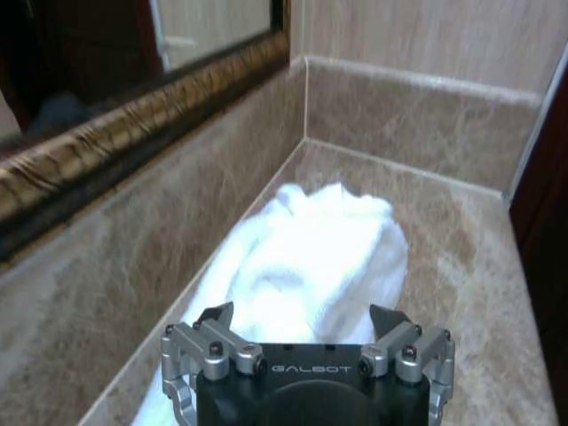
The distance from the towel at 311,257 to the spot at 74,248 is 0.17 meters.
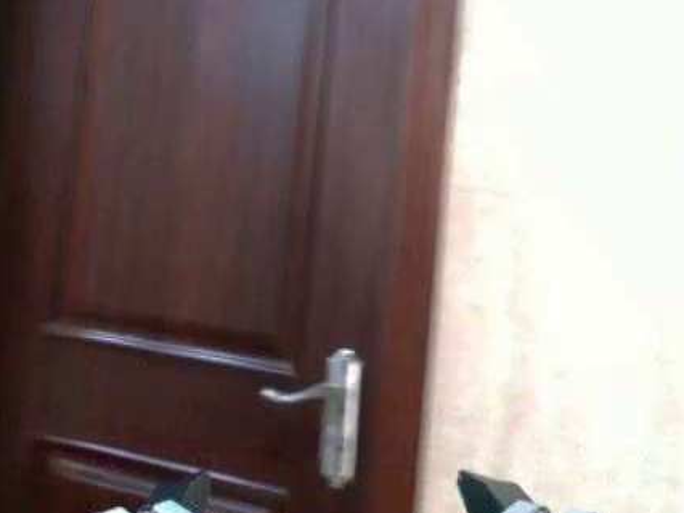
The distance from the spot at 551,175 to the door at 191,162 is 0.52 meters.
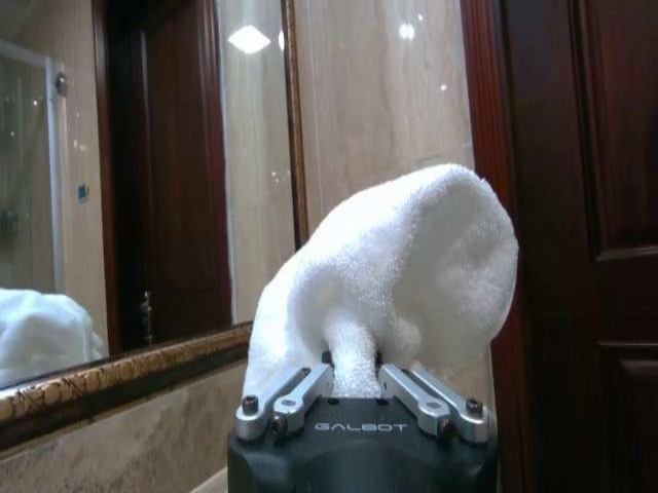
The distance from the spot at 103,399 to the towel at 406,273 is 0.41 meters.
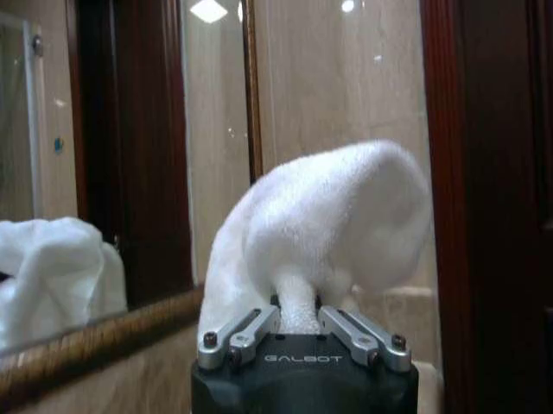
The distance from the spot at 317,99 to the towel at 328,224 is 0.60 meters.
